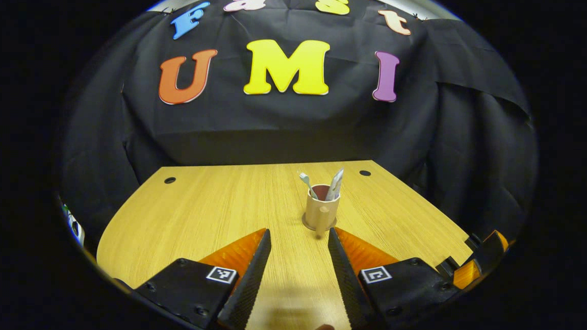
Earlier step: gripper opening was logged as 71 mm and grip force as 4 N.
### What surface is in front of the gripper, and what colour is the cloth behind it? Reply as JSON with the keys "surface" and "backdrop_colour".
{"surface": "wooden table", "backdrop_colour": "black"}

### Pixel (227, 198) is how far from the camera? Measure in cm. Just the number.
46.4

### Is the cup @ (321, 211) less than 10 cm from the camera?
No

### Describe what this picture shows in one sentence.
A gripper with black and orange fingers faces a light cup holding utensils on a wooden table, with colourful letters on a black cloth backdrop behind it.

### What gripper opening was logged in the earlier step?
The gripper opening was logged as 71 mm.

